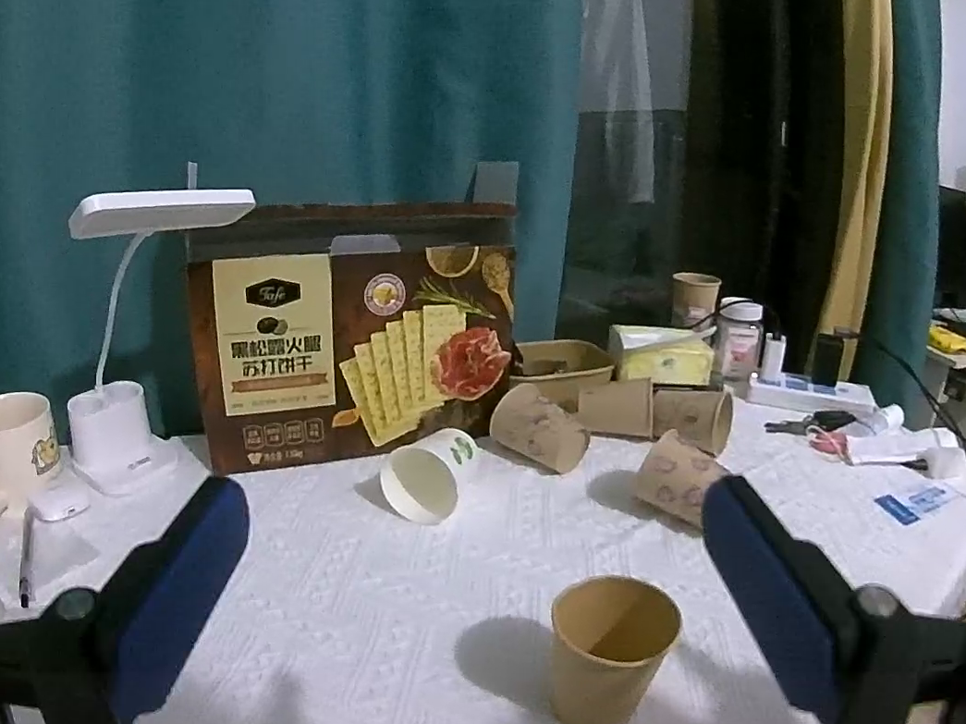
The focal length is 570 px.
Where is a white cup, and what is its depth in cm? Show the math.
Pixel: (424, 475)
Opposite edges: (389, 455), (461, 486)
Span in pixels = sqrt((461 - 389)**2 + (486 - 455)**2) = 78 px
True span ~ 7.4 cm
Distance from the camera = focal length * true span / span in pixels = 570 * 7.4 / 78 = 54.1 cm
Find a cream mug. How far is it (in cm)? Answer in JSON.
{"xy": [14, 455], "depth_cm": 40.6}
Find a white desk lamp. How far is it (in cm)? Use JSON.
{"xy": [116, 450], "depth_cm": 51.1}
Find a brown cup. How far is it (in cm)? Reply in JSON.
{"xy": [615, 626], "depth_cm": 32.0}
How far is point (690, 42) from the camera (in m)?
1.17
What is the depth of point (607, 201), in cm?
116.9
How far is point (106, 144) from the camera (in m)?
0.49
